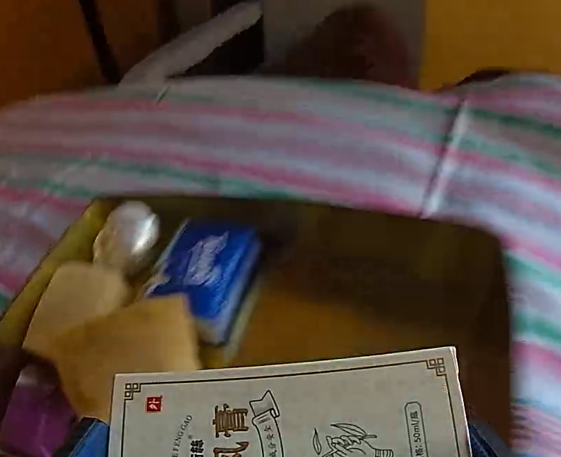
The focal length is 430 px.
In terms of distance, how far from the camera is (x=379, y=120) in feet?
1.325

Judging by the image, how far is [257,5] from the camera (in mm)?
916

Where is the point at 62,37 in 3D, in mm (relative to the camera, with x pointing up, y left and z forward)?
(529, 566, 958)

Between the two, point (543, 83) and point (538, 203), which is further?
point (543, 83)

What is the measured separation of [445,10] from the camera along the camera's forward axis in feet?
2.409

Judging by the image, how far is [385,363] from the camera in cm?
10.3

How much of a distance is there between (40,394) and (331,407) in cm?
17.9

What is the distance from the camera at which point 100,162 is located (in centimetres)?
43.1

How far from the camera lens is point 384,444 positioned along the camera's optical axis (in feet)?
0.294

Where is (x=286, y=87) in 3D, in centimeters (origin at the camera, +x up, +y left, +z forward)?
(16.2, -0.6, 47.3)

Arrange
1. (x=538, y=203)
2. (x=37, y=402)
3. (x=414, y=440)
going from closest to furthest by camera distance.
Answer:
1. (x=414, y=440)
2. (x=37, y=402)
3. (x=538, y=203)

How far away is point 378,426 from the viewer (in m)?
0.093

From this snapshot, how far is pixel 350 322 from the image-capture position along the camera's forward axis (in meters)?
0.244

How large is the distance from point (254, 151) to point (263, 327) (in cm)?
19.3

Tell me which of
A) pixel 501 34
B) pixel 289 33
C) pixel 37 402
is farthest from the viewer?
pixel 289 33

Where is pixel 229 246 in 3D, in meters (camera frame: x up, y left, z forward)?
(-0.010, 0.030, 0.252)

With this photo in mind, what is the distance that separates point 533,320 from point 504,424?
4.19 inches

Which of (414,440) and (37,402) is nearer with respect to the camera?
(414,440)

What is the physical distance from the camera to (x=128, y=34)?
3.810 ft

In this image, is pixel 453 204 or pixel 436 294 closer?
pixel 436 294

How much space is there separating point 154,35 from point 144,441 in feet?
4.577

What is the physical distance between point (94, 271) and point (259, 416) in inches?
7.27
